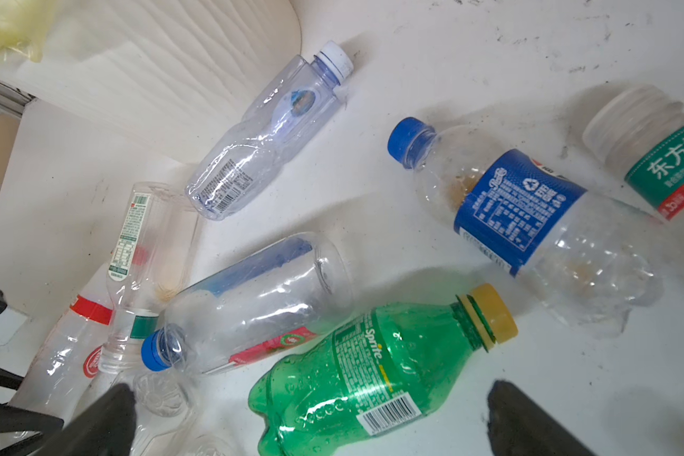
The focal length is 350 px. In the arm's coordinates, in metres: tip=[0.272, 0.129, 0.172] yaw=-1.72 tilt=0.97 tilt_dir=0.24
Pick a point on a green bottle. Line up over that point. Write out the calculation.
Green bottle: at (374, 371)
Going straight down, the gripper lands at: (413, 387)
Error right in the picture ≈ -0.019 m
Error up in the picture ≈ 0.007 m
Picture right, in the arm's axes = (cos(yaw), sin(yaw)) = (cos(-1.72), sin(-1.72)) = (-0.149, -0.989)
Picture up, in the arm's axes = (-sin(yaw), cos(yaw)) = (0.989, -0.149)
Move = error right · picture right + error up · picture up = -0.019 · (-0.149, -0.989) + 0.007 · (0.989, -0.149) = (0.010, 0.018) m
Goal = tip + move = (0.272, 0.129) + (0.010, 0.018) = (0.282, 0.147) m
Distance to move = √(0.010² + 0.018²) = 0.021 m
Lined up to begin with (within 0.02 m)? 0.021 ≥ 0.02, so no
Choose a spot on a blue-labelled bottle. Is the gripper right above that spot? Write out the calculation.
Blue-labelled bottle: at (516, 205)
Going straight down, the gripper lands at: (413, 387)
Error right in the picture ≈ 0.063 m
Error up in the picture ≈ 0.081 m
Picture right, in the arm's axes = (cos(yaw), sin(yaw)) = (cos(-1.72), sin(-1.72)) = (-0.149, -0.989)
Picture up, in the arm's axes = (-sin(yaw), cos(yaw)) = (0.989, -0.149)
Move = error right · picture right + error up · picture up = 0.063 · (-0.149, -0.989) + 0.081 · (0.989, -0.149) = (0.071, -0.074) m
Goal = tip + move = (0.272, 0.129) + (0.071, -0.074) = (0.343, 0.055) m
Distance to move = √(0.071² + (-0.074)²) = 0.103 m
Lined up (within 0.02 m)? 0.103 ≥ 0.02, so no
